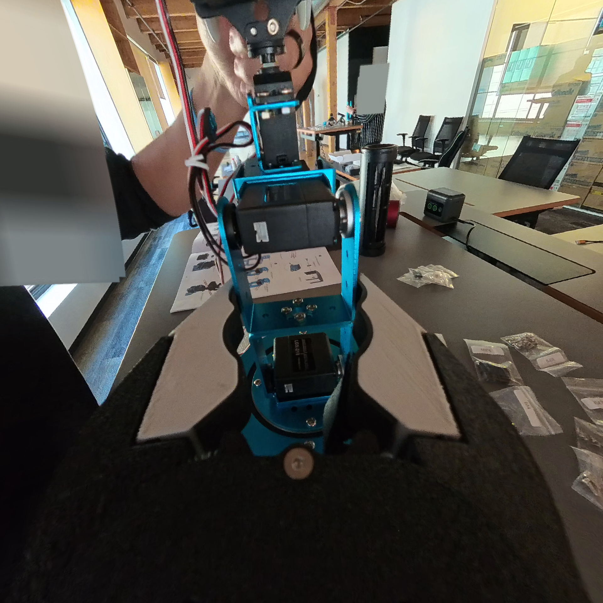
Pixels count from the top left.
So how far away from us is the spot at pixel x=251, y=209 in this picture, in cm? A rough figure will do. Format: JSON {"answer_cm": 10}
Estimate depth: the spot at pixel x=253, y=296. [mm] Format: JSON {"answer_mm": 415}
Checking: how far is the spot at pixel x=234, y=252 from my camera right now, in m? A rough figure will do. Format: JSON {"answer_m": 0.11}
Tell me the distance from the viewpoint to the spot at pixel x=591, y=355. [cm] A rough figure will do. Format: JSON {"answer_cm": 27}
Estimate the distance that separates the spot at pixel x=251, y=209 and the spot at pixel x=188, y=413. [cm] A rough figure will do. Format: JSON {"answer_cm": 7}
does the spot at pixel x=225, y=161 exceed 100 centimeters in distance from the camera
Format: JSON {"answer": false}
